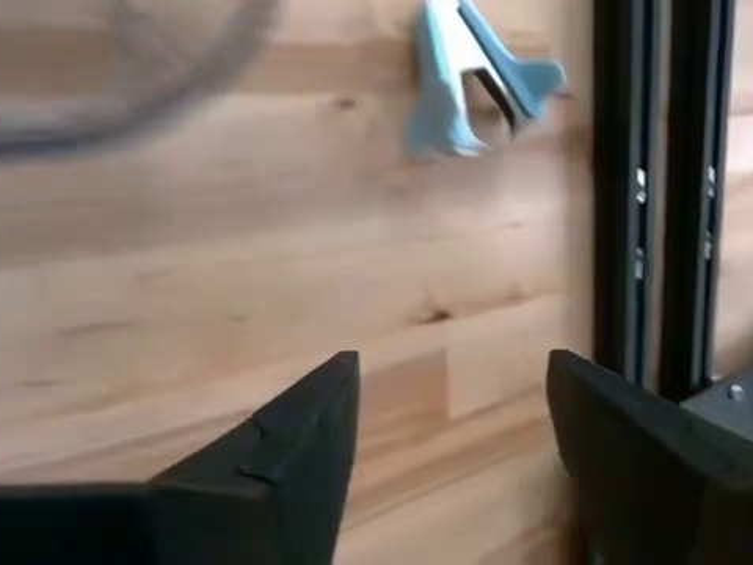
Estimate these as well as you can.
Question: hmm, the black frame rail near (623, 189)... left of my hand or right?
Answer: In this image, the black frame rail near (623, 189) sits on the gripper's right.

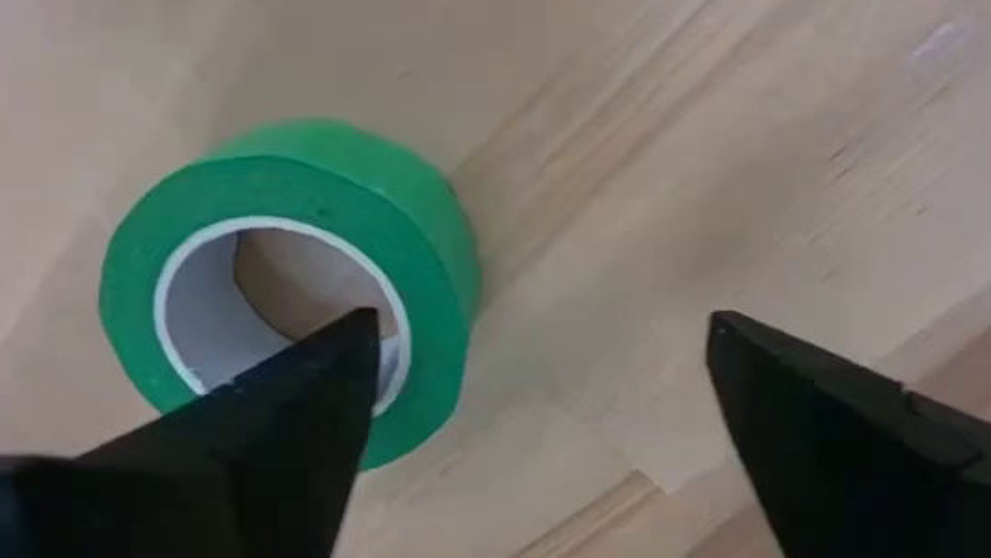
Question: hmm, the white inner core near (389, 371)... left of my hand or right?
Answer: In this image, the white inner core near (389, 371) sits on the gripper's left.

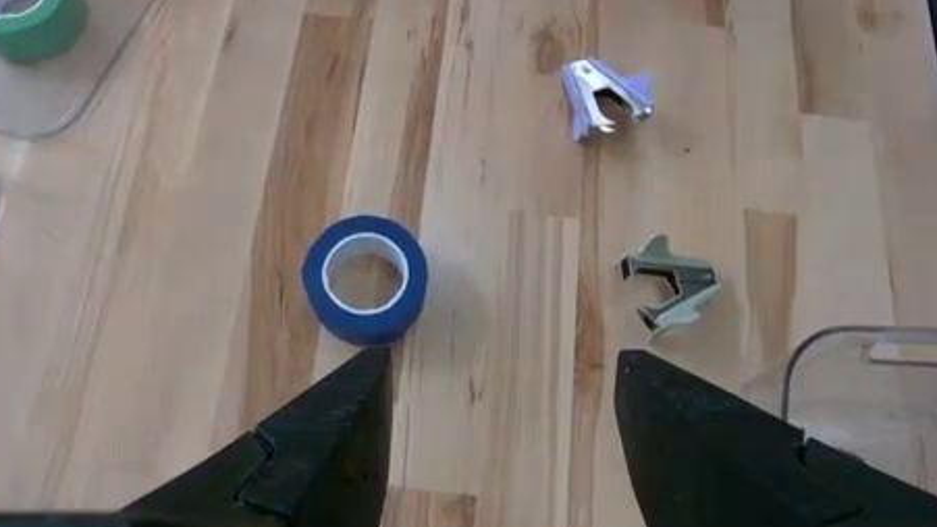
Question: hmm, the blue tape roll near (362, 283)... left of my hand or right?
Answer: In this image, the blue tape roll near (362, 283) sits on the gripper's left.

